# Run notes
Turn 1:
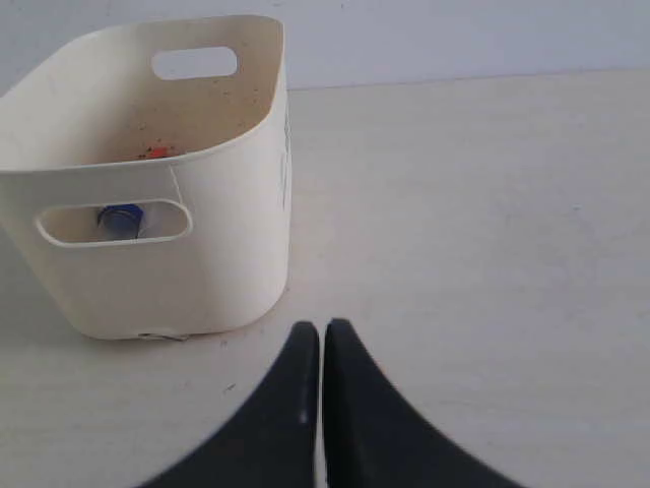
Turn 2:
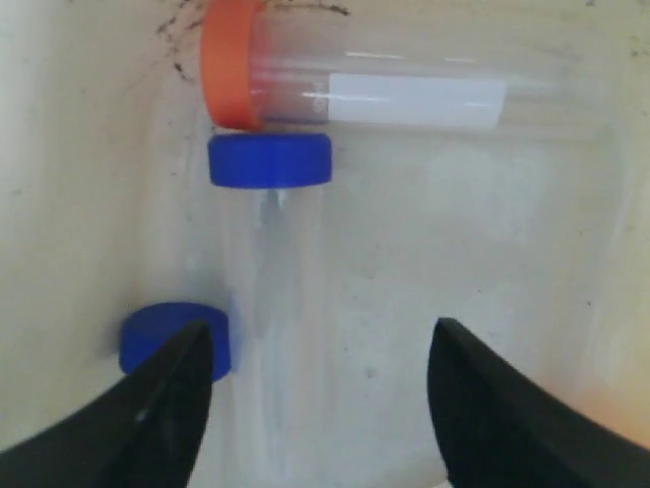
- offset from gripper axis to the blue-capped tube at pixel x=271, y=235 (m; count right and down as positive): [-0.016, -0.011]
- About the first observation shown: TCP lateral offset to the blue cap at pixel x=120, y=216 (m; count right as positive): -0.167
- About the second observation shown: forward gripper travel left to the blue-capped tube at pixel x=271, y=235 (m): 0.049
